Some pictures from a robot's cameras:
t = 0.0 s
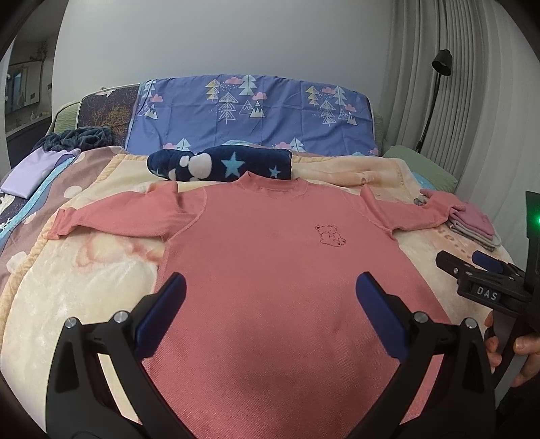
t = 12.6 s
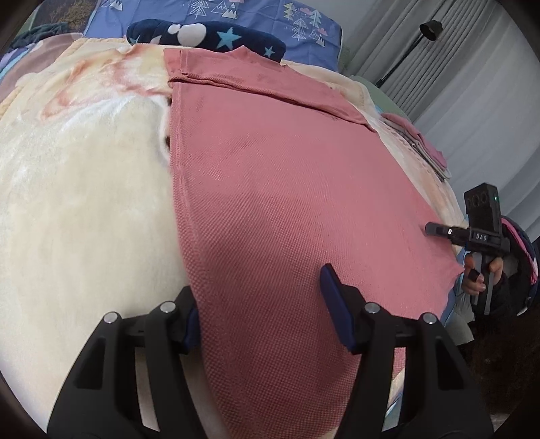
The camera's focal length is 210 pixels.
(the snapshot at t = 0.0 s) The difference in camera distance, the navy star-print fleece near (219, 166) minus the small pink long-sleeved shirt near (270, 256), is 16.0 cm.
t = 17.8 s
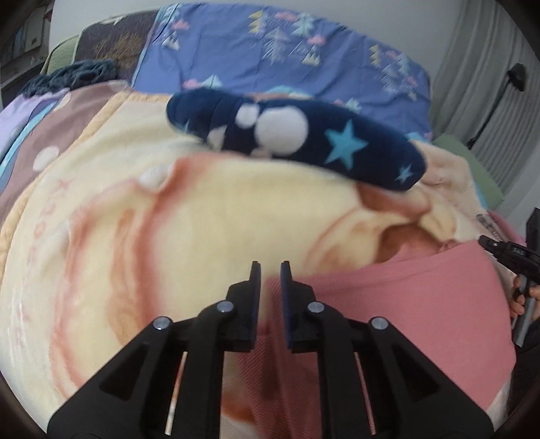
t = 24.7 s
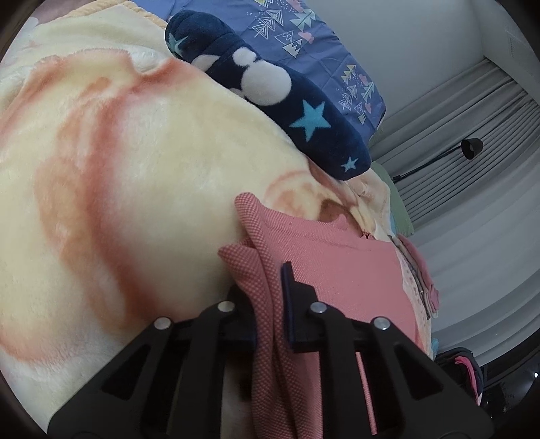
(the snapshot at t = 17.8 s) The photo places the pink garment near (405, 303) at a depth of 14.7 cm.
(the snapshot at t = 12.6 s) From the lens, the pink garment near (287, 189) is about 16.5 cm away.
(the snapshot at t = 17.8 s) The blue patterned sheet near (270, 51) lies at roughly 66.5 cm from the camera.
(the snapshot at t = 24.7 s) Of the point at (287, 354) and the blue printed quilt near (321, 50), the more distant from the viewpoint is the blue printed quilt near (321, 50).
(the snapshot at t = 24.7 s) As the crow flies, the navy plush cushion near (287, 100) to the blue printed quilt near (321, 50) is 86.5 cm.
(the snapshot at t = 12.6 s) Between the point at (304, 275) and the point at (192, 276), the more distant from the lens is the point at (304, 275).
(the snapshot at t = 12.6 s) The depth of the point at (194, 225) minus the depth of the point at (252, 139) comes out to -7.3 cm.
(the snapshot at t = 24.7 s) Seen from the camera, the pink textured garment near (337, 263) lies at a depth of 18.7 cm.
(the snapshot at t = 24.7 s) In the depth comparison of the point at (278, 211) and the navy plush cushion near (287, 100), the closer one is the point at (278, 211).
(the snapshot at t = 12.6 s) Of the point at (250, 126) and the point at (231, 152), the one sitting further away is the point at (250, 126).
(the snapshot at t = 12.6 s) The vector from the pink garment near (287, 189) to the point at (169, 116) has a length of 12.9 cm.
